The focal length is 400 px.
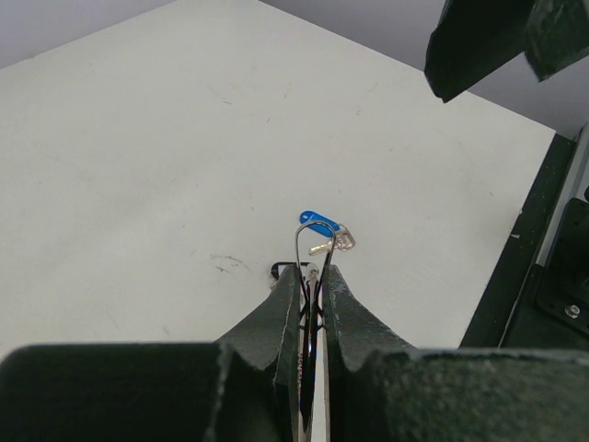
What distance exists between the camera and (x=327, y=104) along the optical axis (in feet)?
1.94

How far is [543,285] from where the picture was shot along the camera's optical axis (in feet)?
1.35

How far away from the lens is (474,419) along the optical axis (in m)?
0.03

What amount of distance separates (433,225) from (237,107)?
1.031ft

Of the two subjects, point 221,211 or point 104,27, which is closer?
point 221,211

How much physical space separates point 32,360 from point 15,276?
1.403ft

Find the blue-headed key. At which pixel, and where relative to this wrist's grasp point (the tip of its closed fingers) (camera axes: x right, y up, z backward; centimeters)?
(322, 229), offset (2.3, 1.0, -29.4)

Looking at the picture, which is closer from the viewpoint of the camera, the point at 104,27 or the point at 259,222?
the point at 259,222

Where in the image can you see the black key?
[278,267]

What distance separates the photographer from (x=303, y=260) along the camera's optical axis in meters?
0.42

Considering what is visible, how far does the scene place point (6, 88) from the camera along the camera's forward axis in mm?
562

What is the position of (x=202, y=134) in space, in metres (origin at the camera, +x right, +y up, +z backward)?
(-0.120, 0.112, -0.531)

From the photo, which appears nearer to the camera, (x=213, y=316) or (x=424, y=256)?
(x=213, y=316)

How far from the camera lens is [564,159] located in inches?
22.02

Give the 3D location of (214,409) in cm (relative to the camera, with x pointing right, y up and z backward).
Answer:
(-0.6, -1.5, -3.1)

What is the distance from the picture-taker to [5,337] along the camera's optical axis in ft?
1.15

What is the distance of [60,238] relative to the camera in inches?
16.40

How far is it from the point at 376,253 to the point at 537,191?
261 millimetres

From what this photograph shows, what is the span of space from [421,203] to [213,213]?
0.807ft
